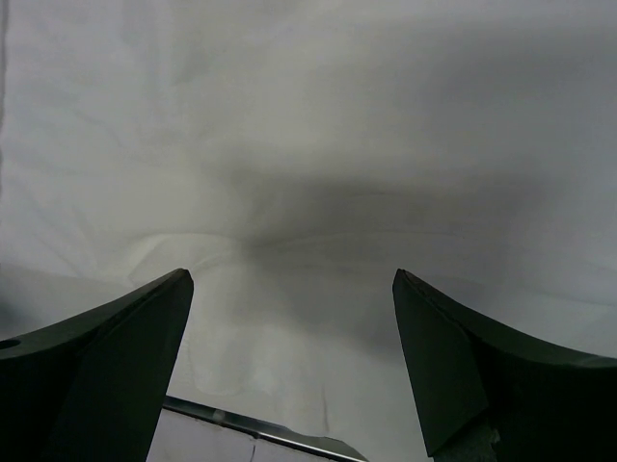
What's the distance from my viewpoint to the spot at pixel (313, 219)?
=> ~6.7 inches.
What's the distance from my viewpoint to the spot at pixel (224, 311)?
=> ~8.7 inches.
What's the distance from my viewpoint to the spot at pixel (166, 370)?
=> ~4.9 inches.
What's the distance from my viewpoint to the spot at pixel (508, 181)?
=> ~5.5 inches.
